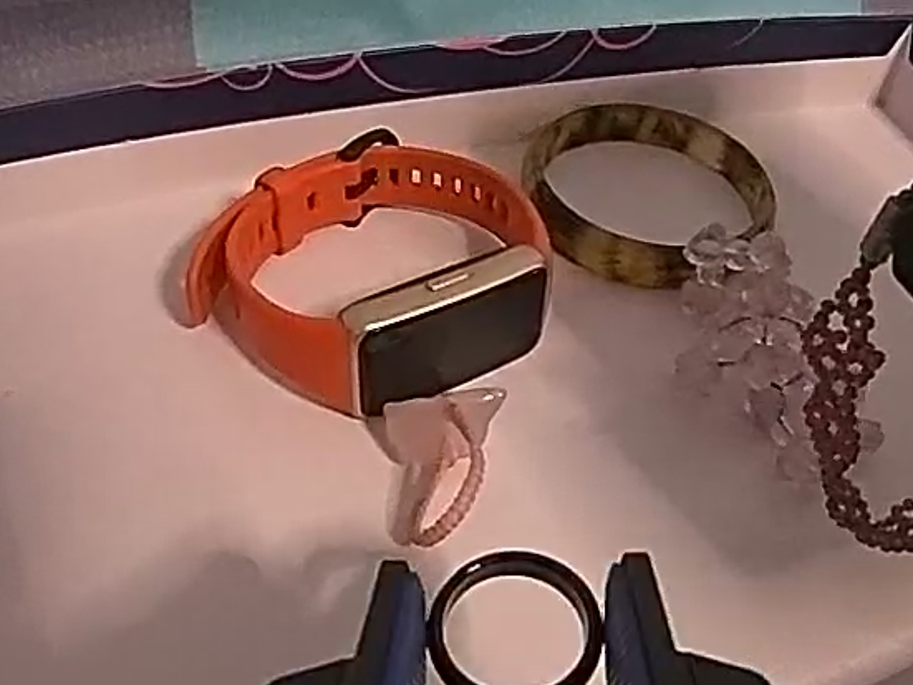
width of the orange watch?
~68 millimetres
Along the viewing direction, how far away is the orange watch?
~188 millimetres
